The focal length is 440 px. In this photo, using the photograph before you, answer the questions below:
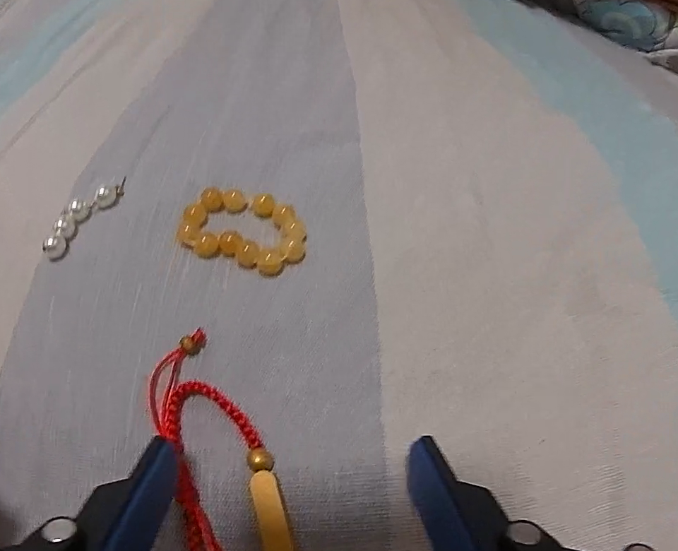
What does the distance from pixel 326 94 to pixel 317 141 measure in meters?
0.057

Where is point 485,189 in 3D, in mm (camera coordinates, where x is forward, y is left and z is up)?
(204, -72, 44)

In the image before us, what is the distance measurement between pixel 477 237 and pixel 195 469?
0.145 meters

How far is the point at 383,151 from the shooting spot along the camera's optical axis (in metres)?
0.219

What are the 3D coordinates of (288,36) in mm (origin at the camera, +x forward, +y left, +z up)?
(331, 38, 206)

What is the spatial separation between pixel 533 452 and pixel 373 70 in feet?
0.853

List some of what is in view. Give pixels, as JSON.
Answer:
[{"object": "amber-yellow bead bracelet", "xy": [244, 231]}]

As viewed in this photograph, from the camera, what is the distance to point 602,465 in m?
0.124

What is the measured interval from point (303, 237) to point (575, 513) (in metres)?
0.146

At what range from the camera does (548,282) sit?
171 millimetres

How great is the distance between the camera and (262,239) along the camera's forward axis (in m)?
0.177

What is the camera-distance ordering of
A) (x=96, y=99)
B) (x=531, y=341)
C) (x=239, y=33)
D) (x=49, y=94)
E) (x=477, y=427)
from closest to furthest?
(x=477, y=427), (x=531, y=341), (x=96, y=99), (x=49, y=94), (x=239, y=33)

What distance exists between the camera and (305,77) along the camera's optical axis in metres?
0.275

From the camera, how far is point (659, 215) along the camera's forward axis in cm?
20.7

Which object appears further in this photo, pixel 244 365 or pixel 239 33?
pixel 239 33

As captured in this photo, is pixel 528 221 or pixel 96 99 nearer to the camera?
pixel 528 221

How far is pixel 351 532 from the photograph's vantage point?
112 mm

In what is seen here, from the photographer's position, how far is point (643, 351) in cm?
15.2
